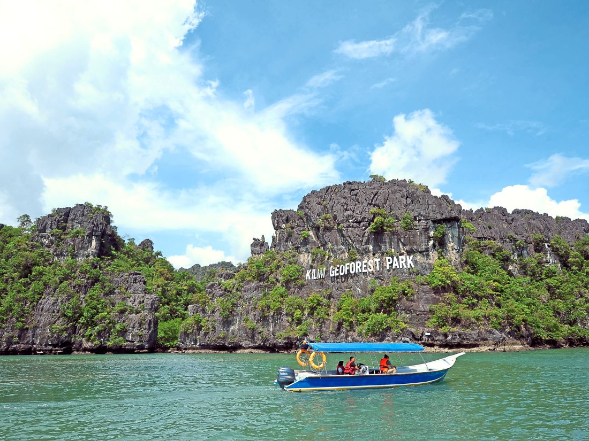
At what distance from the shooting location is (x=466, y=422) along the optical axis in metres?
15.7

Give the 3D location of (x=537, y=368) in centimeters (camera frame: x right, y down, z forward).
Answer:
(1947, 1184, 3213)

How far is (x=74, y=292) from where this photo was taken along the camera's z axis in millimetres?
72445

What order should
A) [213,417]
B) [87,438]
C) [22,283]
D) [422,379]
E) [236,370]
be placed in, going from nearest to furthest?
1. [87,438]
2. [213,417]
3. [422,379]
4. [236,370]
5. [22,283]

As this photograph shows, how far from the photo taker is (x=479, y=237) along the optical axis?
77.1m

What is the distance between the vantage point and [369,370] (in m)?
24.7

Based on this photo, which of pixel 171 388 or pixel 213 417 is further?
pixel 171 388

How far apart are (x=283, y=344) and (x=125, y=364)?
2850cm

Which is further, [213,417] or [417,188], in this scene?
[417,188]

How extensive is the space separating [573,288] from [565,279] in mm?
3103

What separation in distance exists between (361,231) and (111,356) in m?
45.6

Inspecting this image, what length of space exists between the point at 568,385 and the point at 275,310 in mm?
50225

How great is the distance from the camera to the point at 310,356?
2338 centimetres

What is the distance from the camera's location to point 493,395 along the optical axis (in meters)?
20.9

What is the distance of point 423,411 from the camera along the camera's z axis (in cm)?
1767

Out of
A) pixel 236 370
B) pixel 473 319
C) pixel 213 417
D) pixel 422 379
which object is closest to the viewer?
pixel 213 417

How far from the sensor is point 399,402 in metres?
19.8

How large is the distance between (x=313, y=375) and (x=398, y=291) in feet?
134

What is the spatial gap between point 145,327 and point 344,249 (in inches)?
1493

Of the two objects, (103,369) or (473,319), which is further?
(473,319)

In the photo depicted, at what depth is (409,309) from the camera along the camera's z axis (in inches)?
2336

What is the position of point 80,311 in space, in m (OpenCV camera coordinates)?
(-37.66, 16.01, 69.66)

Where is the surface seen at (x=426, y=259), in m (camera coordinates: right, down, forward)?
(21.84, 6.49, 66.24)
